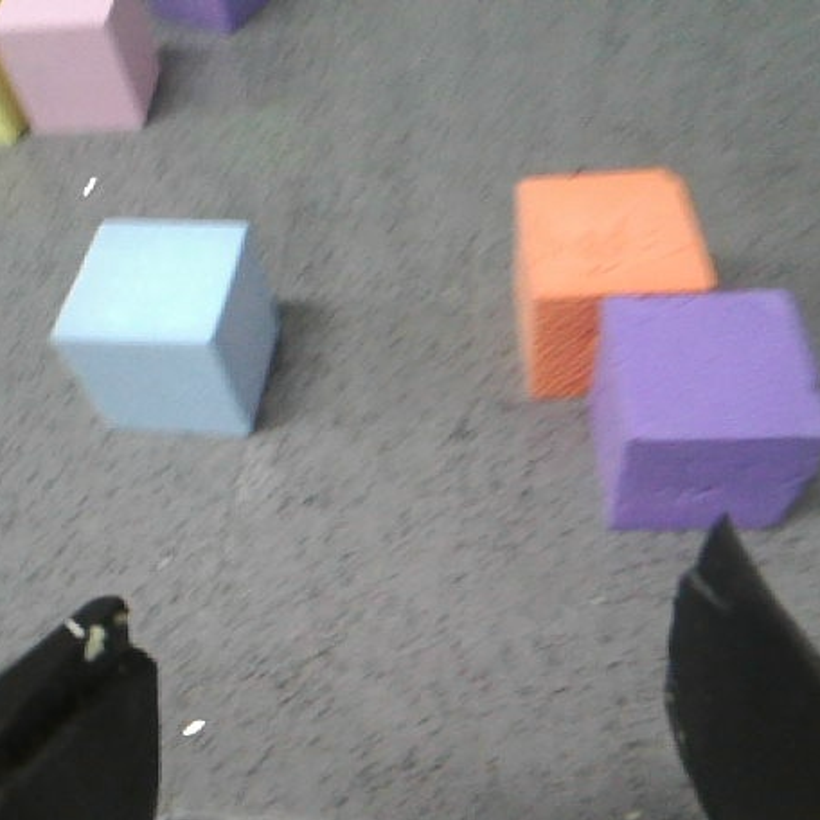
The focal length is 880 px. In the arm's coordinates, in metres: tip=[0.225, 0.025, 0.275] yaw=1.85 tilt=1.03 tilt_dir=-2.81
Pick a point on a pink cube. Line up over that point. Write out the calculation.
Pink cube: pixel (78, 58)
Where the gripper would land: below the image
Offset right in the image ≈ -0.167 m
Offset up in the image ≈ 0.366 m
Image right, in the arm's axes = (cos(yaw), sin(yaw)) = (cos(1.85), sin(1.85)) = (-0.276, 0.961)
Image up, in the arm's axes = (-sin(yaw), cos(yaw)) = (-0.961, -0.276)
Move = offset right × image right + offset up × image up = -0.167 × (-0.276, 0.961) + 0.366 × (-0.961, -0.276) = (-0.306, -0.262) m
Target = tip + move = (0.225, 0.025) + (-0.306, -0.262) = (-0.081, -0.237) m
Distance to move = √((-0.306)² + (-0.262)²) = 0.403 m
Lined up before the move (within 0.02 m)? 0.403 ≥ 0.02, so no
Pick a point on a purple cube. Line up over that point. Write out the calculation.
Purple cube: pixel (713, 421)
Where the gripper would land: below the image
Offset right in the image ≈ 0.083 m
Offset up in the image ≈ 0.114 m
Image right, in the arm's axes = (cos(yaw), sin(yaw)) = (cos(1.85), sin(1.85)) = (-0.276, 0.961)
Image up, in the arm's axes = (-sin(yaw), cos(yaw)) = (-0.961, -0.276)
Move = offset right × image right + offset up × image up = 0.083 × (-0.276, 0.961) + 0.114 × (-0.961, -0.276) = (-0.132, 0.048) m
Target = tip + move = (0.225, 0.025) + (-0.132, 0.048) = (0.093, 0.073) m
Distance to move = √((-0.132)² + 0.048²) = 0.140 m
Lined up before the move (within 0.02 m)? 0.140 ≥ 0.02, so no
